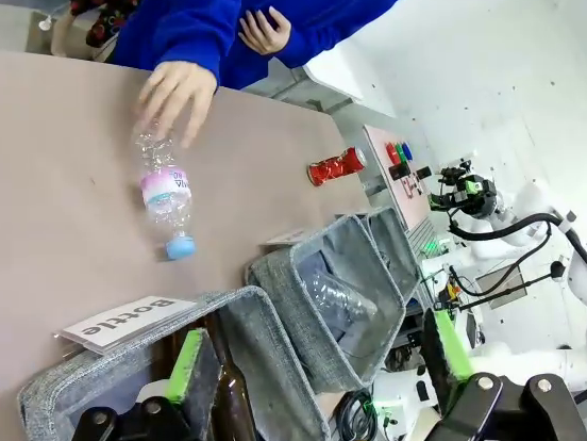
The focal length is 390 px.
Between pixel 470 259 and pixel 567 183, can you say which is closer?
pixel 470 259

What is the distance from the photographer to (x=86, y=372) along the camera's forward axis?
0.223m

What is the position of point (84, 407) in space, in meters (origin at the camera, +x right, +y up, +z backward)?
(-0.183, -0.161, -0.274)

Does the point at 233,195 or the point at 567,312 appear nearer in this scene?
the point at 233,195

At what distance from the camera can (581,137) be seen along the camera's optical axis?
251.2cm

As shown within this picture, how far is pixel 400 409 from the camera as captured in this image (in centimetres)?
91.0

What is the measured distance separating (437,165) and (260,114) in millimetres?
2774

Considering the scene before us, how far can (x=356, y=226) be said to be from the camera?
722 millimetres

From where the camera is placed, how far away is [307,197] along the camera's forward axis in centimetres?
80.4

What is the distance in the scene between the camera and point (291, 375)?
42.5cm

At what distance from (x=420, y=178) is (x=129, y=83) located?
249.1 cm

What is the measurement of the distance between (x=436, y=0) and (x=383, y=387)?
9.054ft

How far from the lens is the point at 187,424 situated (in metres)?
0.090

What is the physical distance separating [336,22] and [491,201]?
0.519 m

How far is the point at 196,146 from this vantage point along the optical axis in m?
0.551

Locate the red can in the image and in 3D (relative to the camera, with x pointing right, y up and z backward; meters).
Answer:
(335,165), at (0.090, 0.118, -0.820)

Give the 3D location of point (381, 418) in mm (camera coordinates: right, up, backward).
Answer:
(231, -523, -914)
